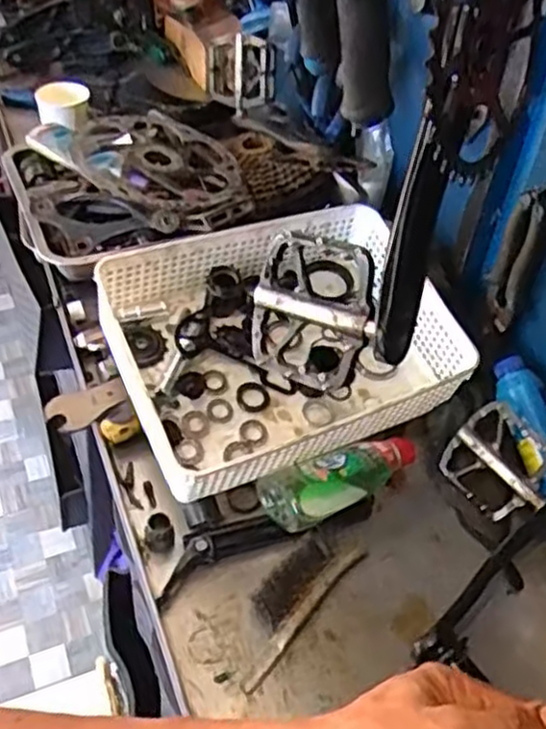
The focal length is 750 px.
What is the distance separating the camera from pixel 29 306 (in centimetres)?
203.2

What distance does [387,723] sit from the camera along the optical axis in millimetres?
355

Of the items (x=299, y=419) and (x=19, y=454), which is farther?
(x=19, y=454)

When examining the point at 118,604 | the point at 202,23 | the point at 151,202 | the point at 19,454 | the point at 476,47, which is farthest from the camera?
the point at 19,454

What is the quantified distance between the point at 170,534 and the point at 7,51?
36.83 inches

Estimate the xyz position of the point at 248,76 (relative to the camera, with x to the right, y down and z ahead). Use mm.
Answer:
(-32, -383, 1000)

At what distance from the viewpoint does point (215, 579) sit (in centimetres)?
67.7

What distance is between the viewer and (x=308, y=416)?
0.766 metres

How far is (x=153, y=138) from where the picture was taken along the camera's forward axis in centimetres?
93.2

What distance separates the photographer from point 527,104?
673mm

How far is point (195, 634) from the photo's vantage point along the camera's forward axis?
634 millimetres

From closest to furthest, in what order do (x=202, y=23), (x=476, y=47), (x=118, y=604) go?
(x=476, y=47), (x=118, y=604), (x=202, y=23)

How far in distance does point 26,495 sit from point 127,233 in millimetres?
1018

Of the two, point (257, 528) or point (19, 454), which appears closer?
point (257, 528)

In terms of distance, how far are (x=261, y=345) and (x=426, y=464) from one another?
0.293 m

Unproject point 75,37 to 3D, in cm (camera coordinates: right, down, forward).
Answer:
(-31.7, -52.6, 121.9)

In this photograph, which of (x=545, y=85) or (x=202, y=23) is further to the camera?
(x=202, y=23)

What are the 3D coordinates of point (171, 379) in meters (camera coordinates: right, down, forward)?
(-0.099, 0.014, 0.745)

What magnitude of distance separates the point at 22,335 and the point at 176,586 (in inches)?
57.58

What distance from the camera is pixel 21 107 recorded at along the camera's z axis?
116.3 centimetres

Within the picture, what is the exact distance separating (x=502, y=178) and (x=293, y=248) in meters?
0.320

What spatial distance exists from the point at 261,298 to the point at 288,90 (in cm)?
57.8

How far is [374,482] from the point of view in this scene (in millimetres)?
728
